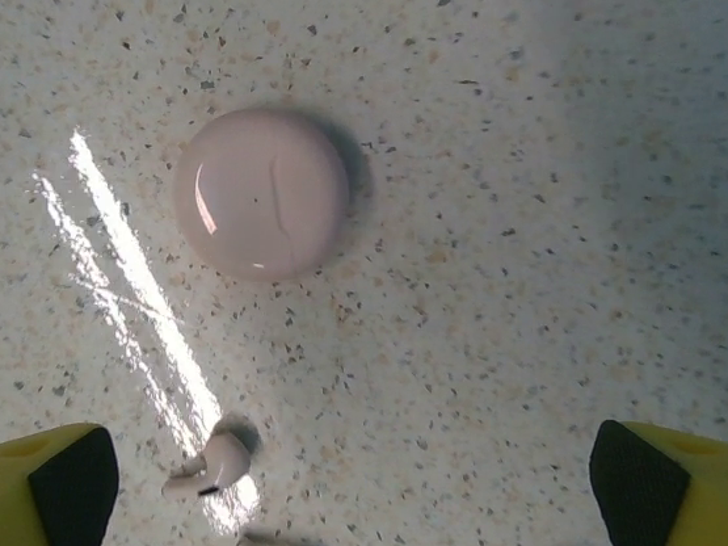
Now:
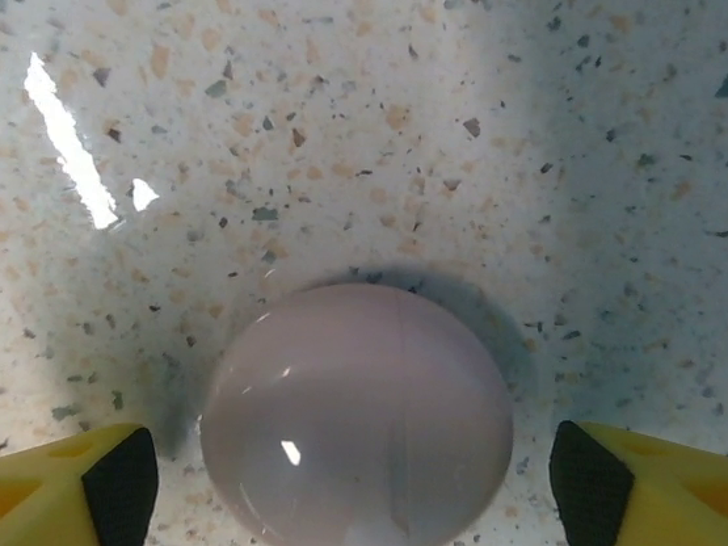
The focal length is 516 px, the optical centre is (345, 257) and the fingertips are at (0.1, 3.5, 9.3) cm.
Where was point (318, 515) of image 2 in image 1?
[238, 233]
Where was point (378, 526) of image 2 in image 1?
[272, 235]
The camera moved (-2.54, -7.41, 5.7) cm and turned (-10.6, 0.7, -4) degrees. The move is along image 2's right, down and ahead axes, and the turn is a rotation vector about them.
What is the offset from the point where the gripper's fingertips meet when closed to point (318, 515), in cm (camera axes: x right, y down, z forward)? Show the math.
Match in image 1: (238, 233)
Lens distortion: small
Without the rotation = (238, 233) rotated by (10.6, -0.7, 4) degrees = (234, 127)
Disparity in y = 127 − 515 = -388 px
Pixels from centre = 127 − 257 = -130 px
Depth = (focal length × move down − pixels from centre × move ahead) ÷ disparity = (516 × (-7.41) − (-130) × 5.7) ÷ (-388) = (-3823.56 − (-741)) ÷ (-388) = -3082.56 ÷ (-388) = 7.9 cm
Right of the camera = (x − centre x) × depth ÷ focal length = (318 − 345) × 7.9 ÷ 516 = -0.4 cm
Down from the camera = (y − centre y) × depth ÷ focal length = (515 − 257) × 7.9 ÷ 516 = 4.0 cm
Offset = (right, down, depth) − fingertips = (-0.4, 4.0, 7.9) − (0.1, 3.5, 9.3) = (-0.5, 0.5, -1.4) cm
Is that point where the fingertips would close? yes
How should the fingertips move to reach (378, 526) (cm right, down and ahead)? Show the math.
Match in image 1: (272, 235)
Lens distortion: small
Without the rotation = (272, 235) rotated by (10.6, -0.7, 4) degrees = (269, 132)
Disparity in y = 132 − 526 = -394 px
Pixels from centre = 132 − 257 = -125 px
Depth = (focal length × move down − pixels from centre × move ahead) ÷ disparity = (516 × (-7.41) − (-125) × 5.7) ÷ (-394) = (-3823.56 − (-712.5)) ÷ (-394) = -3111.06 ÷ (-394) = 7.9 cm
Right of the camera = (x − centre x) × depth ÷ focal length = (378 − 345) × 7.9 ÷ 516 = 0.5 cm
Down from the camera = (y − centre y) × depth ÷ focal length = (526 − 257) × 7.9 ÷ 516 = 4.1 cm
Offset = (right, down, depth) − fingertips = (0.5, 4.1, 7.9) − (0.1, 3.5, 9.3) = (0.4, 0.6, -1.4) cm
Is that point where the fingertips would close? yes
